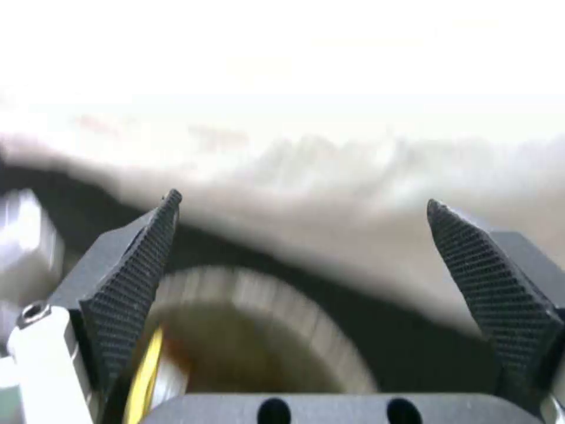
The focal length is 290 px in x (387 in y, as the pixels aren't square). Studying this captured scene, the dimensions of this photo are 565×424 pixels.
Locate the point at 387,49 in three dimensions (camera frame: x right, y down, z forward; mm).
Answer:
(78, -90, 212)

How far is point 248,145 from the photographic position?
0.805 ft

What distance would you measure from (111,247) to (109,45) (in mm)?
279

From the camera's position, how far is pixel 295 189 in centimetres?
23.5

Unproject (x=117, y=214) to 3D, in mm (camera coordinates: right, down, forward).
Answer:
(-183, 2, 315)

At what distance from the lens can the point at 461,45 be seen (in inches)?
7.77

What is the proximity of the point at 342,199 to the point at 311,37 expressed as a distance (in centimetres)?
10.5

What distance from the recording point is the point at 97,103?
0.295m

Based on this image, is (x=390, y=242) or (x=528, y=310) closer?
(x=528, y=310)

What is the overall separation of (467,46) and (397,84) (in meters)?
0.050

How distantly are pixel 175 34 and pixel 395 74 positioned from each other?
8.08 inches

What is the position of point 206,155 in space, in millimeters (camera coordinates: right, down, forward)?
(-69, -38, 262)

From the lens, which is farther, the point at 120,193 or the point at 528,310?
the point at 120,193

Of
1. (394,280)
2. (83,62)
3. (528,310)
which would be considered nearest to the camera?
(528,310)

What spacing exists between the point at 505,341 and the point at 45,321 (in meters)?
0.121

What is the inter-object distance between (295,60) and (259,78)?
0.107 feet

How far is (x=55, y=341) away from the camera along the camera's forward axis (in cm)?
6.4

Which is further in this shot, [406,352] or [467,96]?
[406,352]

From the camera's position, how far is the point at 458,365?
0.840 ft

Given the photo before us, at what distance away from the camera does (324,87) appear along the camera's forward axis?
0.733 ft

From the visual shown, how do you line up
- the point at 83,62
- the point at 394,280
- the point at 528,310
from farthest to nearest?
the point at 83,62, the point at 394,280, the point at 528,310

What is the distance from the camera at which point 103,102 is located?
0.958ft

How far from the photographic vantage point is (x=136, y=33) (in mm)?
288
